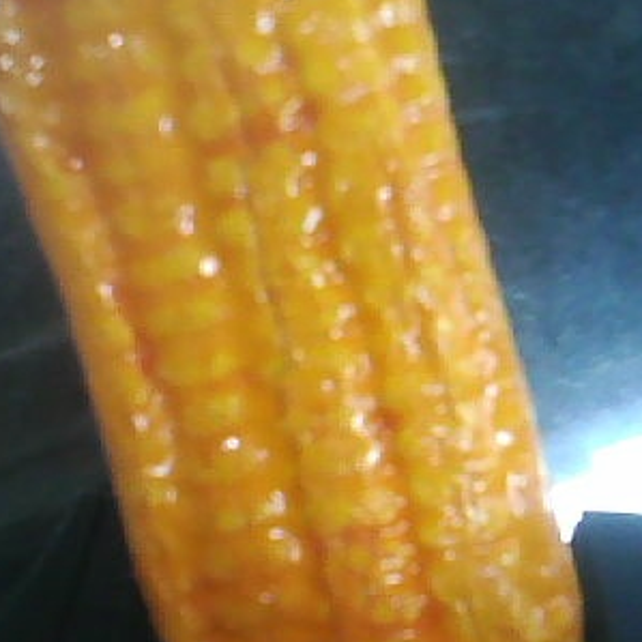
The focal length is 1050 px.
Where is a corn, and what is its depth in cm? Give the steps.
Location: (217, 93)
Edge pixels: (96, 404), (502, 300)
Span in the image = sqrt((502 - 96)**2 + (404 - 300)**2) = 419 px
Physical span ~ 3.6 cm
Depth = focal length * physical span / span in the image = 1050 * 3.6 / 419 = 9.0 cm
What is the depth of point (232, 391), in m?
0.086
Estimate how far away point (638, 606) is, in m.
0.095
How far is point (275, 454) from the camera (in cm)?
8.6
